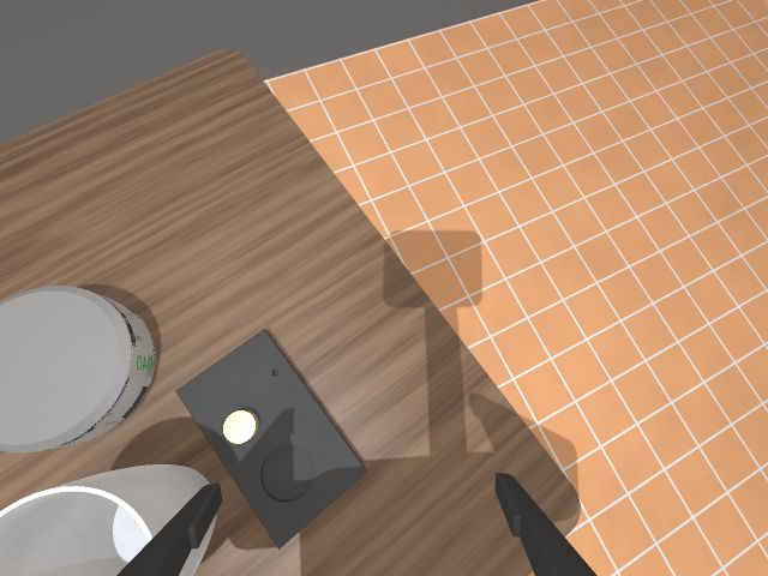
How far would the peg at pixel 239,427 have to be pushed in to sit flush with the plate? 8 millimetres
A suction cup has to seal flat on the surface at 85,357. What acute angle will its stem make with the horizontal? 90°
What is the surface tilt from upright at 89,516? 9°
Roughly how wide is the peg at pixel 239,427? 17 millimetres
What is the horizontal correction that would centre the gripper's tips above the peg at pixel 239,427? 64 millimetres
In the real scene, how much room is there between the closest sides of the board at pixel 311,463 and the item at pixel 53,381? 17 millimetres
